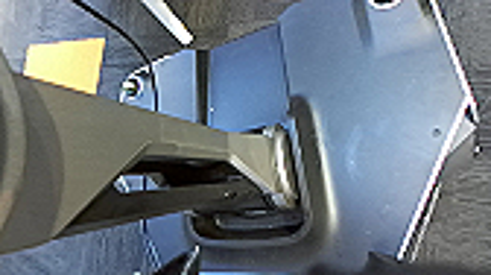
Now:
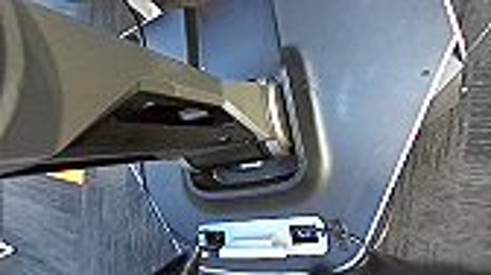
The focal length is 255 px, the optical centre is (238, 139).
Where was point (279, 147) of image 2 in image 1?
[284, 200]
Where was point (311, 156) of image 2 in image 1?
[317, 209]
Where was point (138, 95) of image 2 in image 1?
[144, 159]
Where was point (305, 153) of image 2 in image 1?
[311, 206]
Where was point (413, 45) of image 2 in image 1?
[423, 103]
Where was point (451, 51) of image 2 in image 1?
[463, 113]
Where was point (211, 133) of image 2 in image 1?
[216, 189]
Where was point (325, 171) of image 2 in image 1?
[333, 227]
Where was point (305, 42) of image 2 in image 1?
[314, 92]
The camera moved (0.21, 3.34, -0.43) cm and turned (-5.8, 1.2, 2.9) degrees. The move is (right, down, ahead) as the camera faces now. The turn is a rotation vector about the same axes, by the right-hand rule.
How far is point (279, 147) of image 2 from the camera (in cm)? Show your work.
Same point in image 1: (284, 200)
Lens distortion: small
Without the rotation = (284, 200) rotated by (5.8, -1.2, -2.9) degrees = (280, 171)
Disparity in y = 171 - 147 = 24 px
Pixels from centre = 171 - 139 = 32 px
Depth = (focal length · move down - pixels from centre · move ahead) / disparity = (255 · 3.34 - 32 · (-0.43)) / 24 = (851.7 - (-13.76)) / 24 = 865.46 / 24 = 36.1 cm
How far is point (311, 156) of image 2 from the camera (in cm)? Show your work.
Same point in image 1: (317, 209)
Lens distortion: small
Without the rotation = (317, 209) rotated by (5.8, -1.2, -2.9) degrees = (312, 178)
Disparity in y = 178 - 156 = 22 px
Pixels from centre = 178 - 139 = 39 px
Depth = (focal length · move down - pixels from centre · move ahead) / disparity = (255 · 3.34 - 39 · (-0.43)) / 22 = (851.7 - (-16.77)) / 22 = 868.47 / 22 = 39.5 cm
